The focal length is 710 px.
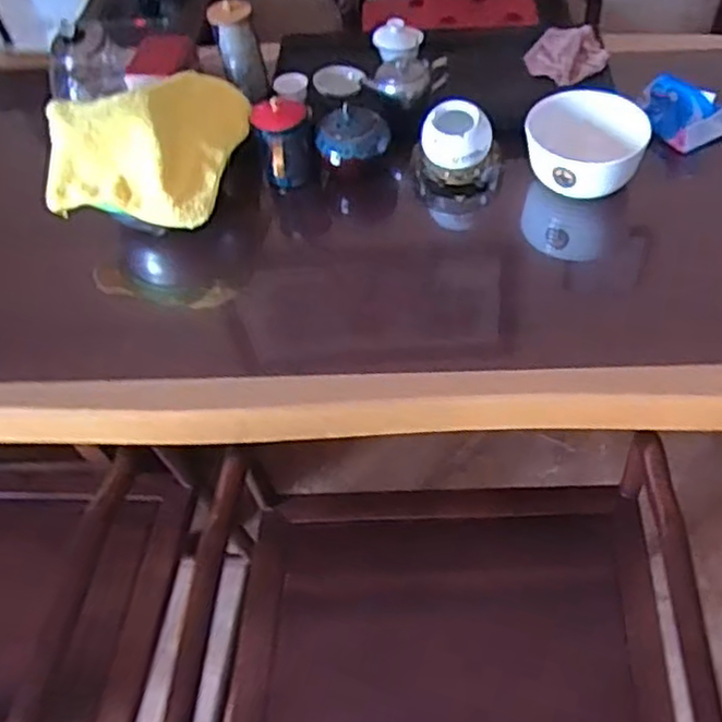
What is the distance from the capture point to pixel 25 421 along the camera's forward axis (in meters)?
1.141

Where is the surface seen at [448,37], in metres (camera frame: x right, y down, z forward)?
(0.172, -0.593, 1.354)

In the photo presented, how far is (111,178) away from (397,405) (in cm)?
51.4

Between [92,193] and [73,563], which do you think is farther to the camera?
[92,193]

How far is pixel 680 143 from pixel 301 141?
2.057 ft

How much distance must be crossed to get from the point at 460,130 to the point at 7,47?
1.593m

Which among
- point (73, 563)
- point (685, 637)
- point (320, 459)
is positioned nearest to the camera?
point (685, 637)

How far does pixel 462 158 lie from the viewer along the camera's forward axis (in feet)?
3.724

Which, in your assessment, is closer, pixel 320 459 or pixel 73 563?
pixel 73 563

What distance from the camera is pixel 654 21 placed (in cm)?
221.1

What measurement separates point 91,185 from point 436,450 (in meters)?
0.974

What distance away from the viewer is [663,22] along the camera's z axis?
7.237 ft

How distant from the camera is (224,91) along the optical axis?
47.65 inches

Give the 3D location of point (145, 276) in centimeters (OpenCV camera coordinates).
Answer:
(-34.5, -13.4, 127.2)

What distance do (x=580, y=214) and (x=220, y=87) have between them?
60.8cm

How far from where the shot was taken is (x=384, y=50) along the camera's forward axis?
1321mm

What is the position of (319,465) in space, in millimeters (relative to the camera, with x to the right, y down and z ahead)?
(-89, 255, 1735)

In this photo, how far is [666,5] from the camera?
2182 millimetres

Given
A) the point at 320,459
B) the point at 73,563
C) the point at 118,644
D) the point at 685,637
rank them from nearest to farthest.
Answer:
the point at 685,637 → the point at 73,563 → the point at 118,644 → the point at 320,459

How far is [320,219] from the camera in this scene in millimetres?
1278

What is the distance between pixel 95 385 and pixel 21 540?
407 mm

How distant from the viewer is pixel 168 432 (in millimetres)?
1020

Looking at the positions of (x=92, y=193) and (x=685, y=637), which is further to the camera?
(x=92, y=193)
